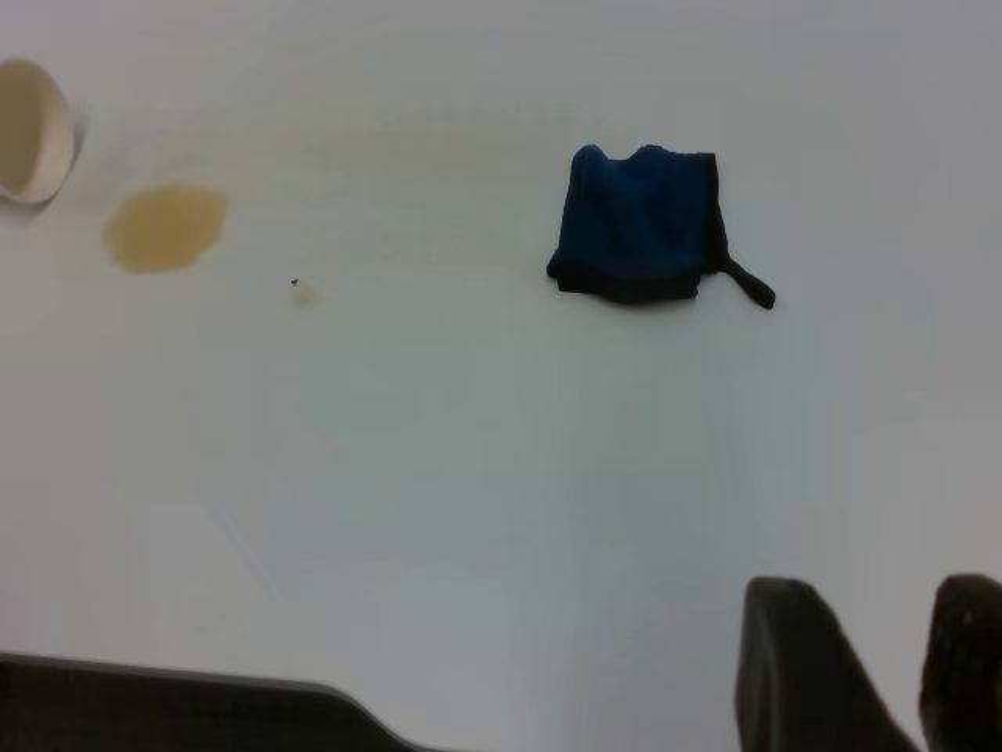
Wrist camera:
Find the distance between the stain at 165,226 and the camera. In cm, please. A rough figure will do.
63 centimetres.
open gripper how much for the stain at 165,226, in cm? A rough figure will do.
8 centimetres wide.
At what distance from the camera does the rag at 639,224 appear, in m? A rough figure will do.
Close to 0.60 metres.
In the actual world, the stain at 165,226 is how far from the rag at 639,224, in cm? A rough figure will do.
Just about 31 centimetres.
